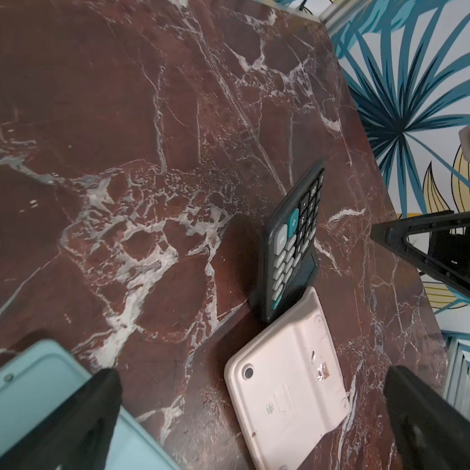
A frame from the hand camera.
[request] The gripper tips — how far from the black calculator?
[reply] ~150 millimetres
[request] In this picture, how far from the camera is the pale pink case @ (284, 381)?
[reply] ~253 millimetres
[request] what's the side-to-side gap from the fingers to the pale pink case
[reply] Right: 29 millimetres
